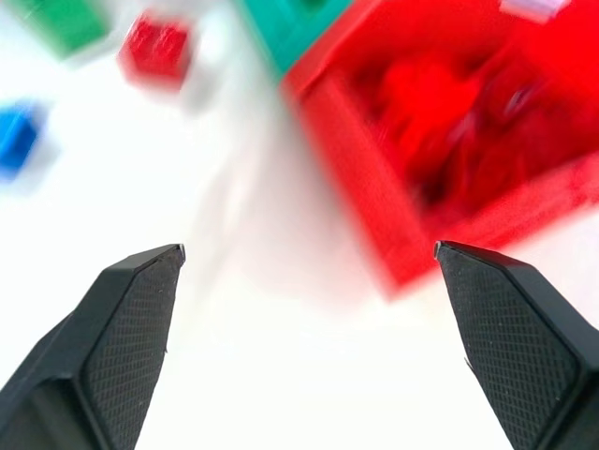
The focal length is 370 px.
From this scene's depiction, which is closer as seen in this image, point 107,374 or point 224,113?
point 107,374

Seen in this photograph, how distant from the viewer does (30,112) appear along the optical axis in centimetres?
20.0

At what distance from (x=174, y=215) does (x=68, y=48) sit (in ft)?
0.403

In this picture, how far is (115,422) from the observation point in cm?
6.3

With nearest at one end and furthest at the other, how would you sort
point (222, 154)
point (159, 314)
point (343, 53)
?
1. point (159, 314)
2. point (343, 53)
3. point (222, 154)

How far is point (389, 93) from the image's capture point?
0.174 metres

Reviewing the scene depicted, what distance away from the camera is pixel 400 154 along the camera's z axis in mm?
167

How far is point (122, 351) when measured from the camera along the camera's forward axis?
0.065 m

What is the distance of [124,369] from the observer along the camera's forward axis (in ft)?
0.217

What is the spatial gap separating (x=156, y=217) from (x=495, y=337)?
162 mm

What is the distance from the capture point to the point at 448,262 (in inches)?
3.85

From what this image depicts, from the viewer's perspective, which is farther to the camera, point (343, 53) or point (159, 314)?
point (343, 53)

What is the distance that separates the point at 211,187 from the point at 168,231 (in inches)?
1.29

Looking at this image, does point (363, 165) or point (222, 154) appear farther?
point (222, 154)

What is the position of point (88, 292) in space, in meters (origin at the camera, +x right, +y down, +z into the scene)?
(-0.038, 0.013, 0.068)

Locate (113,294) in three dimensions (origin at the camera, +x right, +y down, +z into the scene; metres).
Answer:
(-0.033, 0.013, 0.067)

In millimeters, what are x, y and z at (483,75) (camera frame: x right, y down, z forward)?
(105, -82, 204)

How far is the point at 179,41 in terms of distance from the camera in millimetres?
196

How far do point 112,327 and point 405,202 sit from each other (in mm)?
116

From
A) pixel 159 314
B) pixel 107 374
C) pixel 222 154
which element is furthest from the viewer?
pixel 222 154

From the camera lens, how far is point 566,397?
5.8 cm

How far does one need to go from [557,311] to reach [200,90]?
212 millimetres

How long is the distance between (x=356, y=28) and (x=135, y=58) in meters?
0.115
